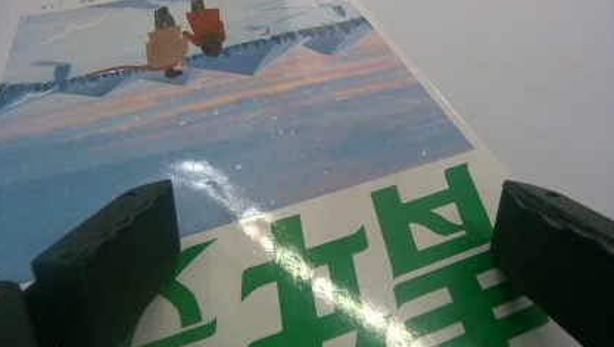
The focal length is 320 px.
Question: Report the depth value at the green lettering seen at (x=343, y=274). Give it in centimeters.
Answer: about 9.1 cm

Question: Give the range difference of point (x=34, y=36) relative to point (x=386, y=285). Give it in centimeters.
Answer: about 6.9 cm

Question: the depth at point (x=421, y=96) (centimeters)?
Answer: about 13.2 cm

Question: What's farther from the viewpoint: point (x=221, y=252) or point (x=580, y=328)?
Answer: point (x=221, y=252)

